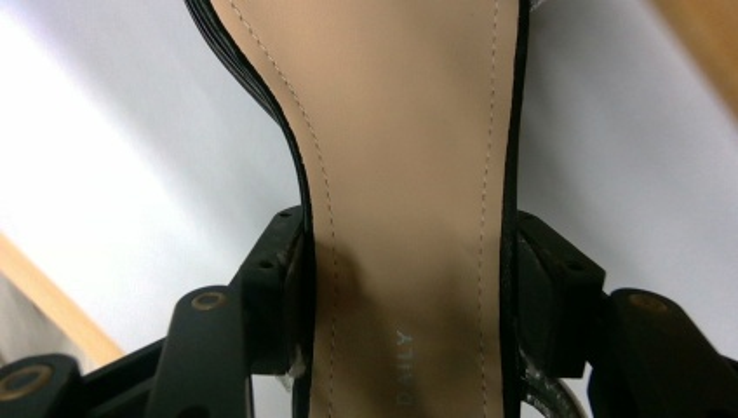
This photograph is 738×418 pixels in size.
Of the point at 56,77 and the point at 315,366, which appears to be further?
the point at 56,77

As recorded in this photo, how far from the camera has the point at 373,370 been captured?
0.083 meters

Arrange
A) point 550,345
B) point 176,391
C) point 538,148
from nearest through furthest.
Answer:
point 176,391
point 550,345
point 538,148

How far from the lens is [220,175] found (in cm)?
15.3

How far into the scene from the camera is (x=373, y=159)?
0.079 meters

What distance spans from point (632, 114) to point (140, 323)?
0.721ft

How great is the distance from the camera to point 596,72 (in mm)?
137

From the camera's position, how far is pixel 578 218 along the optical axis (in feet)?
0.486

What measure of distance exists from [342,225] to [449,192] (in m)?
0.024

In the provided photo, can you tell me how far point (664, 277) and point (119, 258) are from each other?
227mm

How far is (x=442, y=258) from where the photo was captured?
81 millimetres

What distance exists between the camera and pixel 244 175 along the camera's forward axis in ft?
0.500

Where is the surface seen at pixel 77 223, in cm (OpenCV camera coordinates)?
(-12.4, 0.7, 16.0)

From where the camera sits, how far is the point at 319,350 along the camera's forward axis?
0.275 feet

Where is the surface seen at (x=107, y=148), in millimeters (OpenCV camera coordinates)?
(-107, -24, 153)

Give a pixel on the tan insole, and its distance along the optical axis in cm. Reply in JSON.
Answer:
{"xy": [409, 227], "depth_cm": 8.0}

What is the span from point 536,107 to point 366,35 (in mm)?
90

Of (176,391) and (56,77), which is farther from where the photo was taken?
(56,77)
